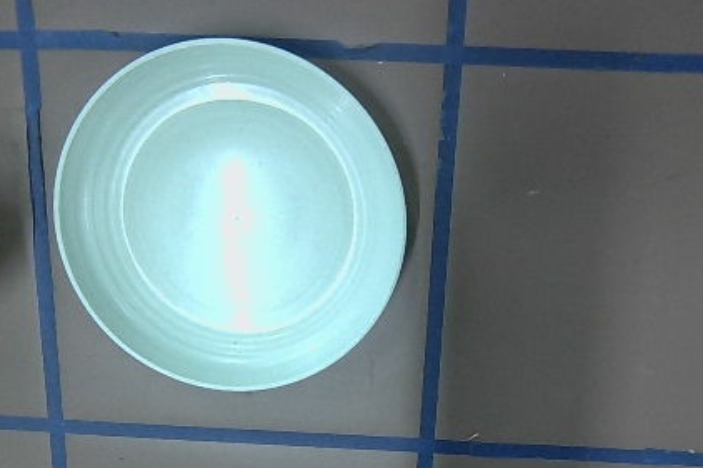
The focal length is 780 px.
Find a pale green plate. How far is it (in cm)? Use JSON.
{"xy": [230, 214], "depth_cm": 45.1}
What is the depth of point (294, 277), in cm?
45.9
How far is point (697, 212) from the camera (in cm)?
44.6
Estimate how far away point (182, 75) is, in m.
0.420
